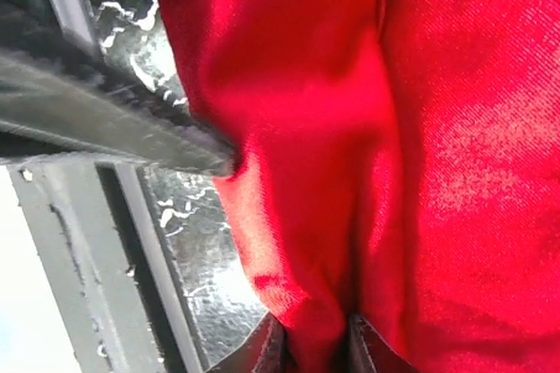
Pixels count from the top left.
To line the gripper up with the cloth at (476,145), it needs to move 4 centimetres to the right.
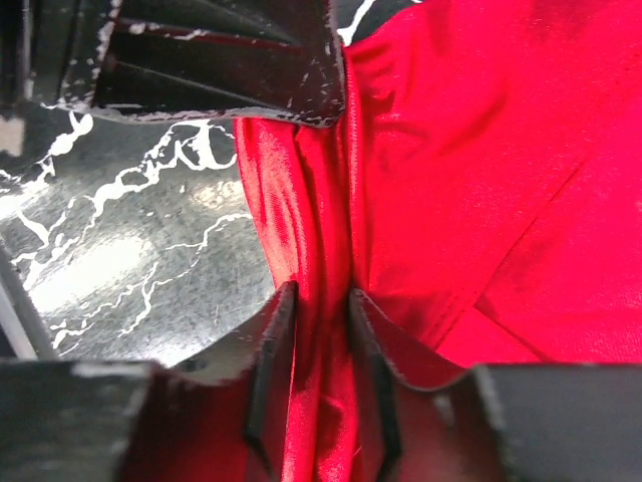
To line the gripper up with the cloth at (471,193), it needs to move 5 centimetres to the right.
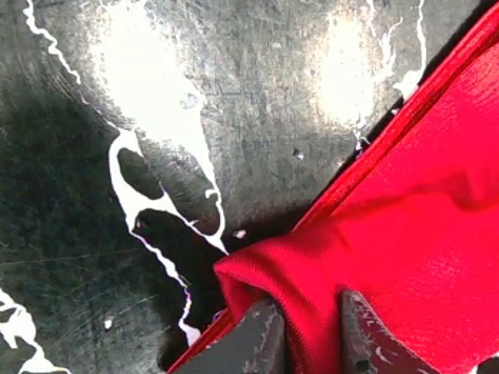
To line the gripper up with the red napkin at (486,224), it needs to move 5 centimetres to the right.
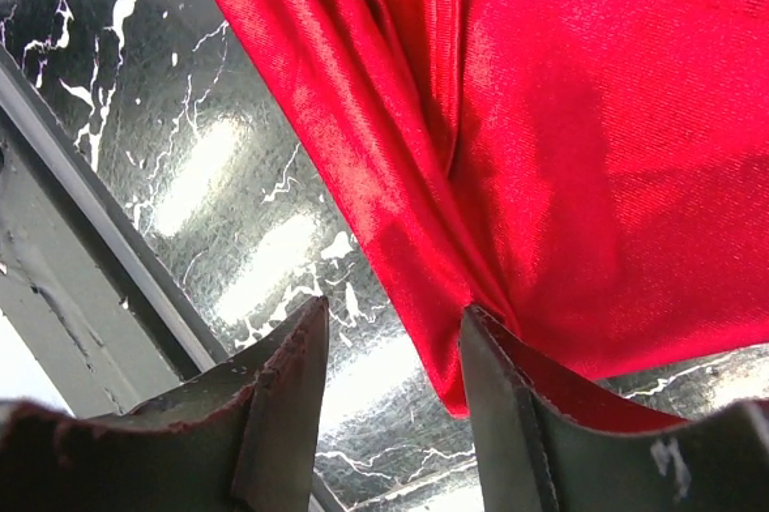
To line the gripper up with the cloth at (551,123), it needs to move 4 centimetres to the right.
